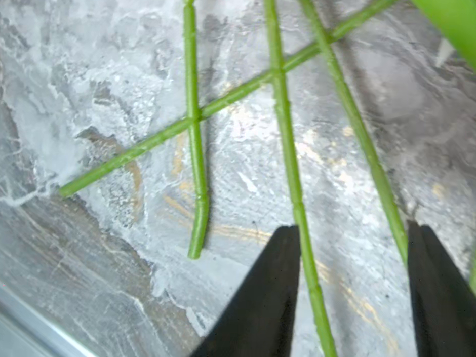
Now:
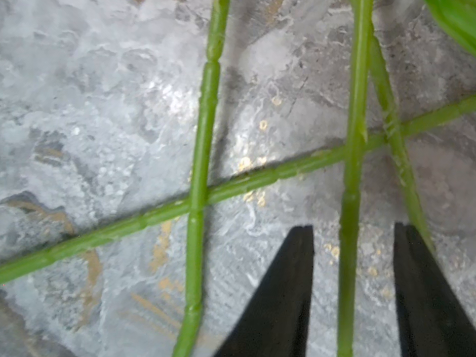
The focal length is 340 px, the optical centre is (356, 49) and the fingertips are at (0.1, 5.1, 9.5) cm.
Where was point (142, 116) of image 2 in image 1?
[156, 60]
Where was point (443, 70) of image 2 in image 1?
out of view
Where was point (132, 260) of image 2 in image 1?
[160, 170]
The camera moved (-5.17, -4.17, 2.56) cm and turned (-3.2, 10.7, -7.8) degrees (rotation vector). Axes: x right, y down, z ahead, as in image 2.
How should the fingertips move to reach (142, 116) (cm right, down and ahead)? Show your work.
Same point in image 1: (156, 60)
Lens distortion: small
With the camera's turn undone = (156, 60) rotated by (3.2, -10.7, 7.8) degrees = (60, 5)
Shift in y = 5 - 116 = -111 px
Pixels from centre = 5 - 49 = -44 px
Depth = (focal length * move down - pixels from centre * move ahead) / shift = (340 * (-4.17) - (-44) * 2.56) / (-111) = (-1417.8 - (-112.64)) / (-111) = -1305.16 / (-111) = 11.8 cm
Right of the camera = (x - centre x) * depth / focal length = (142 - 356) * 11.8 / 340 = -7.4 cm
Down from the camera = (y - centre y) * depth / focal length = (116 - 49) * 11.8 / 340 = 2.3 cm
Offset = (right, down, depth) - fingertips = (-7.4, 2.3, 11.8) - (0.1, 5.1, 9.5) = (-7.5, -2.8, 2.3) cm
Would the fingertips close on that exact spot? no
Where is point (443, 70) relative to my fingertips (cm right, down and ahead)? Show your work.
Same point in image 1: out of view, so can't triangulate
Depth by eye: about 12.0 cm
Right of the camera = (x - centre x) * depth / focal length = (443 - 356) * 12.0 / 340 = 3.1 cm
Down from the camera = (y - centre y) * depth / focal length = (70 - 49) * 12.0 / 340 = 0.7 cm
Offset = (right, down, depth) - fingertips = (3.1, 0.7, 12.0) - (0.1, 5.1, 9.5) = (3.0, -4.4, 2.5) cm
Would the fingertips close on that exact spot? no
